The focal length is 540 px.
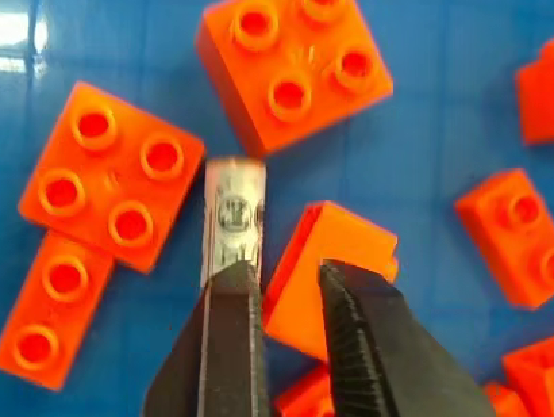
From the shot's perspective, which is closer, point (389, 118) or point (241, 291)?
point (241, 291)

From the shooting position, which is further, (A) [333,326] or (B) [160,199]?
(B) [160,199]

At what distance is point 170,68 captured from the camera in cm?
13.4

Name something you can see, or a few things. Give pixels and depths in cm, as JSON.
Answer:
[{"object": "battery", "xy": [231, 213], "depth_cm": 12.5}]

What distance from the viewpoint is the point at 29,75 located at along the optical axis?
0.409 ft

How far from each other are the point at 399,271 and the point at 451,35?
0.220ft

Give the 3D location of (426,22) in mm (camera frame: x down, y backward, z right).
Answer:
(-51, -155, 40)

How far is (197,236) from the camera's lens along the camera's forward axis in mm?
133

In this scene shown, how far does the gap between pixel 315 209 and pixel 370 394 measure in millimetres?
71

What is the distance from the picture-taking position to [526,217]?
0.501 feet

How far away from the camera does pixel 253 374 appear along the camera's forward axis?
0.066 m

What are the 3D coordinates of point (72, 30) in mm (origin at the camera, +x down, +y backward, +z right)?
(-44, -128, -50)

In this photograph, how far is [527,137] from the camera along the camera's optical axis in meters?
0.163

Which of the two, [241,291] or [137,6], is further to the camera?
[137,6]

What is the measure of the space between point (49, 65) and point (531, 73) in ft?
0.425

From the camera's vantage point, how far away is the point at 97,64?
0.423 ft

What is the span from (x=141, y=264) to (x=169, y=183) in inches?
0.79

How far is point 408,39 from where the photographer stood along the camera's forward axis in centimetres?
15.4
